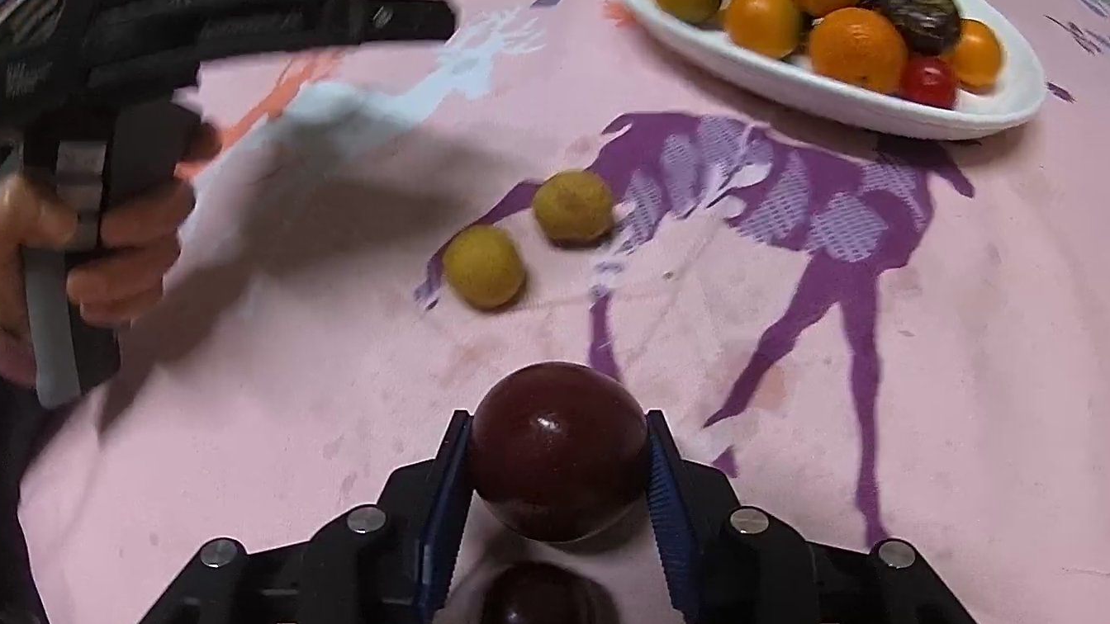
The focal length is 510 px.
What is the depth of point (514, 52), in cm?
25.6
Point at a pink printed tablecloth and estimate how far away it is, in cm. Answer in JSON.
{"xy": [970, 361], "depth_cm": 12.2}
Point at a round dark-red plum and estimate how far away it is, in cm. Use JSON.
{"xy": [557, 462], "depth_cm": 9.3}
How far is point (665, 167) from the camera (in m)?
0.189
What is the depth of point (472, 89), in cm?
24.2
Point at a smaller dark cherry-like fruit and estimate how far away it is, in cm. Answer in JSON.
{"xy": [535, 611], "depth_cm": 9.1}
